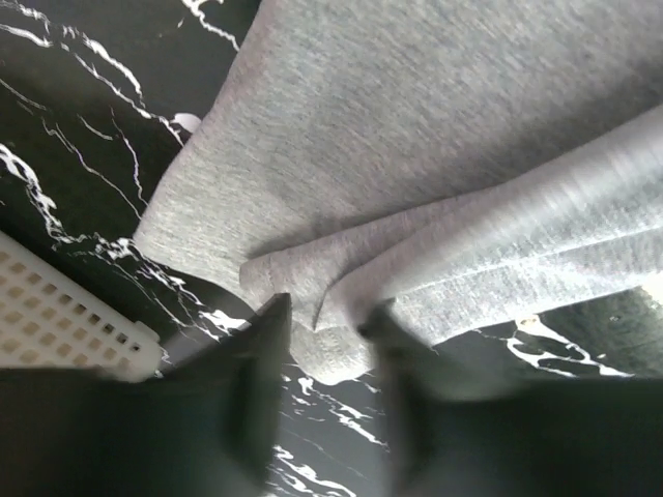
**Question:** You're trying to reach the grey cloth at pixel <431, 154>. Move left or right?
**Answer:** Right.

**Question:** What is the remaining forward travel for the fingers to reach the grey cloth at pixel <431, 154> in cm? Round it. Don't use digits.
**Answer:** Four centimetres.

